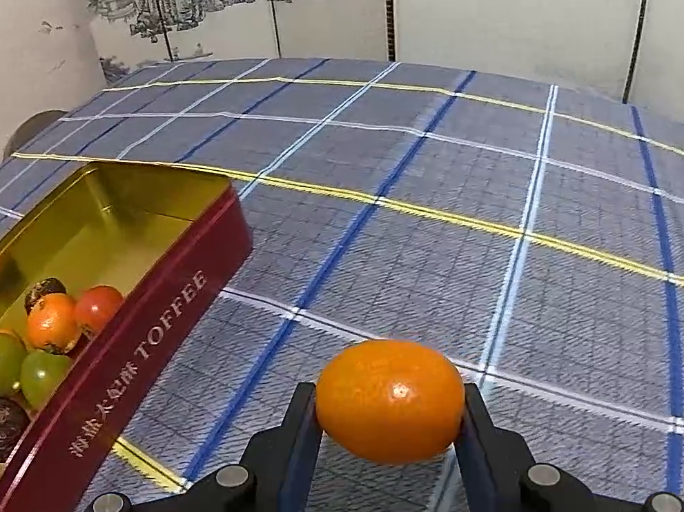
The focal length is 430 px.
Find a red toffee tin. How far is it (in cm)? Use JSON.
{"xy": [139, 364], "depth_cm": 18.6}
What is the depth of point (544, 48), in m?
0.68
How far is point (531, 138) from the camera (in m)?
0.35
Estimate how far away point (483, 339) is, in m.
0.21
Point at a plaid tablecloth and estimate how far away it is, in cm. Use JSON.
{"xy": [560, 260], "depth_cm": 24.7}
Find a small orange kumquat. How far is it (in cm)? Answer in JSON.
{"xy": [391, 401], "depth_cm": 9.7}
